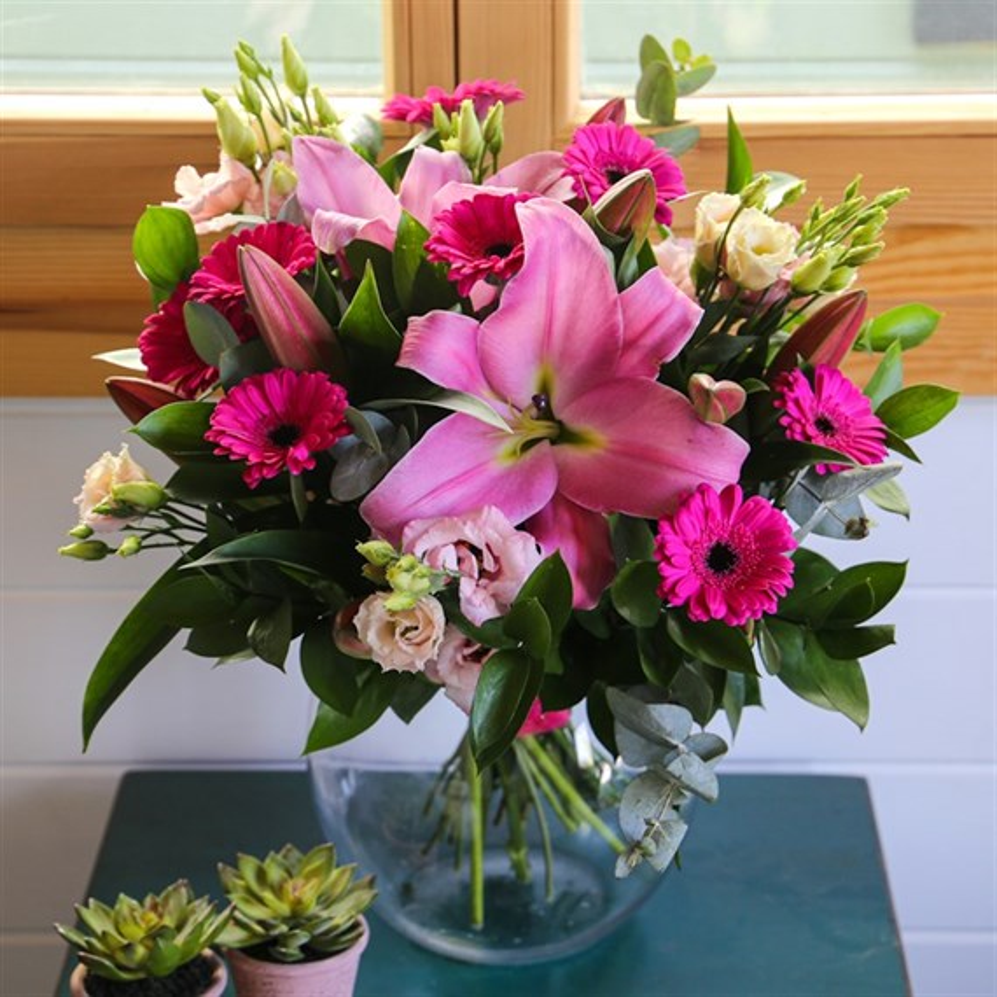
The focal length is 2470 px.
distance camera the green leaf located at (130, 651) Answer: Around 1.34 m.
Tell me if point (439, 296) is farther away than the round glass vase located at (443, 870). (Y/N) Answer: N.
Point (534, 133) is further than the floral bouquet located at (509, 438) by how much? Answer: Around 0.41 m.
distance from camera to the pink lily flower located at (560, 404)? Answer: Around 1.28 m.
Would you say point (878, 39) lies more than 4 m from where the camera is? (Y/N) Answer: N.
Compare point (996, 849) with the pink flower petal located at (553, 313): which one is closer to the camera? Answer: The pink flower petal located at (553, 313).
